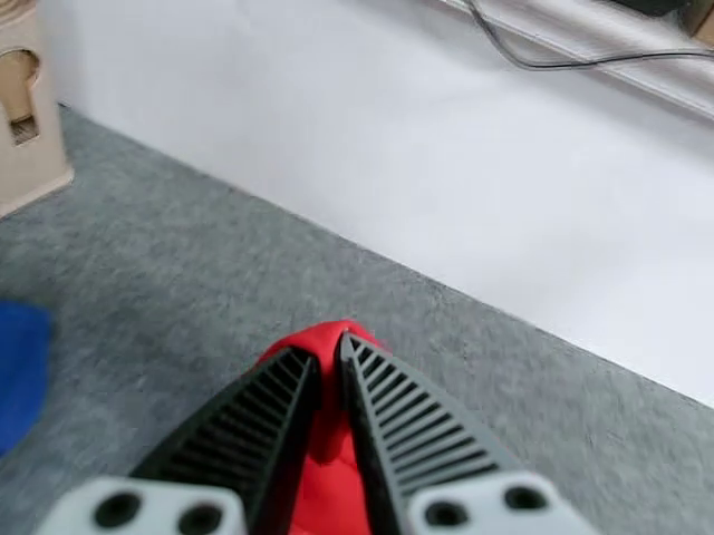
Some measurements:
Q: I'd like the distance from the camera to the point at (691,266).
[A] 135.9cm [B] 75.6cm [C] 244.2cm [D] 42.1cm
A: [D]
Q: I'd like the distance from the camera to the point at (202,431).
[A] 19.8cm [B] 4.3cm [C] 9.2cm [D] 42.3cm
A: [C]
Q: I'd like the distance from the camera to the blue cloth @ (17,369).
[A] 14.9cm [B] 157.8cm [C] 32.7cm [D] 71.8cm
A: [C]
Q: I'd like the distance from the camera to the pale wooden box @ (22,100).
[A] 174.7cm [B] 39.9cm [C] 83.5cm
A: [B]
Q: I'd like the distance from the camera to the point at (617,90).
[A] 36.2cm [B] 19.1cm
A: [A]
